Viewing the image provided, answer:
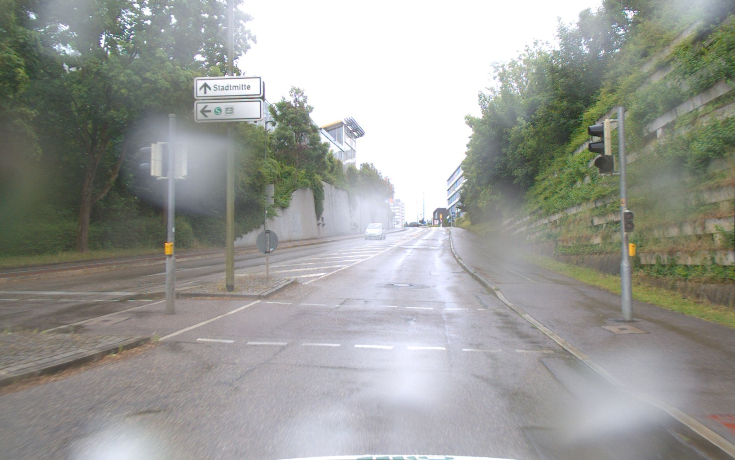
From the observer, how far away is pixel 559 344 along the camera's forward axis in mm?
8335

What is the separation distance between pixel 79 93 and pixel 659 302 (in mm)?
19705

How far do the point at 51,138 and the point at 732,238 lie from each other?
28.2 m

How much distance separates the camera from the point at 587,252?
19972 millimetres

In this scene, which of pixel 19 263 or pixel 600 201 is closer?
pixel 600 201

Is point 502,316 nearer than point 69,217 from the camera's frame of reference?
Yes

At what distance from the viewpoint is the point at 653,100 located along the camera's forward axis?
1731 cm

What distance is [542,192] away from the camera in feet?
111

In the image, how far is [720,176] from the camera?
11687 millimetres

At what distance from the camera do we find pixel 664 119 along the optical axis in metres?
16.4

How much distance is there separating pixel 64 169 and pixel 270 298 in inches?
823

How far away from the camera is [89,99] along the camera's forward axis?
2229 centimetres

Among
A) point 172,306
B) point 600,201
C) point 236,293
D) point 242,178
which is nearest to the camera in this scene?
point 172,306

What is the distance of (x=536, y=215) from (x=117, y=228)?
20994 mm

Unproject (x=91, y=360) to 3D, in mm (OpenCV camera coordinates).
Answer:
(-2996, 1358, 6573)

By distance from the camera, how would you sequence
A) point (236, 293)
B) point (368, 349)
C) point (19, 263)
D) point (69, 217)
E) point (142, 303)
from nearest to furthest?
point (368, 349) < point (142, 303) < point (236, 293) < point (19, 263) < point (69, 217)

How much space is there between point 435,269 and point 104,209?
57.1ft

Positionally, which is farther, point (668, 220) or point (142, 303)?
point (668, 220)

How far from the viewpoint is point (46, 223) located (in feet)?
90.3

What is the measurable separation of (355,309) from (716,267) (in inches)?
263

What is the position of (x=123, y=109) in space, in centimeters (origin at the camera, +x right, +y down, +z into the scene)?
(-942, -421, 2328)

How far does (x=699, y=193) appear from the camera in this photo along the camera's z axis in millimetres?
12642

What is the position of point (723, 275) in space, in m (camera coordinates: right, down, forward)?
(6.33, 0.84, 11.18)
